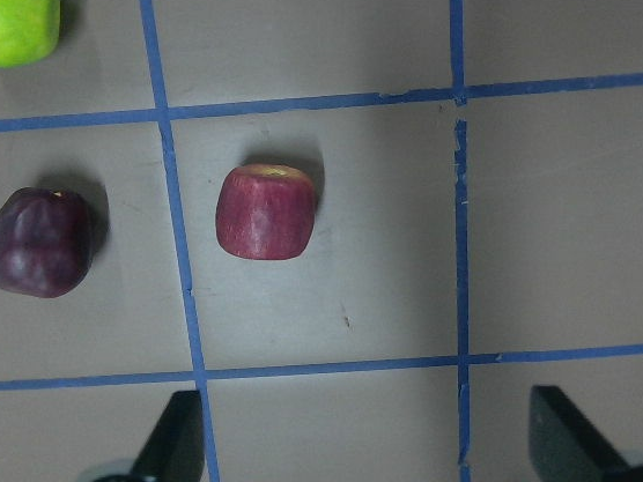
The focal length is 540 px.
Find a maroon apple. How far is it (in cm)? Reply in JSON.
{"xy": [39, 243], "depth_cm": 40.1}
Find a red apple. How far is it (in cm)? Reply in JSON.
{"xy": [266, 213], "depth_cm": 38.3}
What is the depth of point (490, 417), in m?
0.502
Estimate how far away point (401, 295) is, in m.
0.473
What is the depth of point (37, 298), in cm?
47.9
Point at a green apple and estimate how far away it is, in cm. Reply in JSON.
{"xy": [5, 6], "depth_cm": 35.4}
